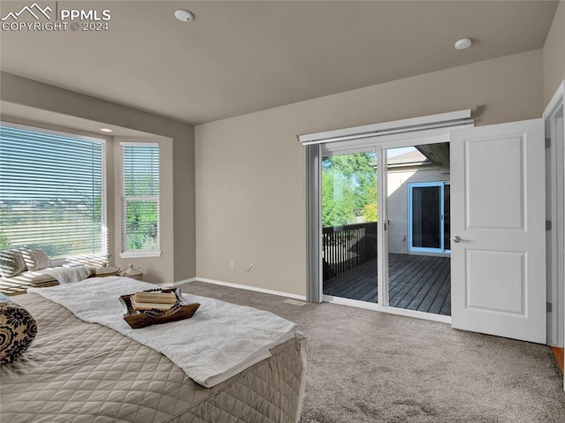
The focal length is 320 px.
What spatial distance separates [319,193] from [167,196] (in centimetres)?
251

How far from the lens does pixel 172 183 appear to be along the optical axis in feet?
16.7

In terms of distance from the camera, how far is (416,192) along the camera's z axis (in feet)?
12.0

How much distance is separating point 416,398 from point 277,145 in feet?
11.2

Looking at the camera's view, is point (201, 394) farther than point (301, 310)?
No

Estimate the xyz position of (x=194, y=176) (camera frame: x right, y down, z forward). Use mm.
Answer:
(-1509, -609, 5475)

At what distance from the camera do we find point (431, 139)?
11.4 ft

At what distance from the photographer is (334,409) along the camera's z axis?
74.4 inches

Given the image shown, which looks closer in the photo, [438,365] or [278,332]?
[278,332]

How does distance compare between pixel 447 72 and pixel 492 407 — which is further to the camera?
pixel 447 72

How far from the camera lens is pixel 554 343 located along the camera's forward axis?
2723 mm

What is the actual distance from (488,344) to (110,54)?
4292mm

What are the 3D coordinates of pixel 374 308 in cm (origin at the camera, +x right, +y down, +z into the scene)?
(110, 116, 379)

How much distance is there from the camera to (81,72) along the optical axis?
3.32 meters

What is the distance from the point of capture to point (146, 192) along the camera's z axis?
16.7ft

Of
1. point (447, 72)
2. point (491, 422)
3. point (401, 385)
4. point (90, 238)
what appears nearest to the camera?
point (491, 422)

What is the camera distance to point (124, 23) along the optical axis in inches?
96.9

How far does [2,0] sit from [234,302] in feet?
11.7

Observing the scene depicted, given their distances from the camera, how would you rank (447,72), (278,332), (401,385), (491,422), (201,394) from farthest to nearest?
(447,72) > (401,385) > (491,422) > (278,332) > (201,394)

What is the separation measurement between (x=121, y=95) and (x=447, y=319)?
181 inches

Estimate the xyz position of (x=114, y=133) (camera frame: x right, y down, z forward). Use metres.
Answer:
(-2.53, -1.17, 4.79)

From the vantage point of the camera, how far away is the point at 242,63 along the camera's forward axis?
3159 mm

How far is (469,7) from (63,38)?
3.23 m
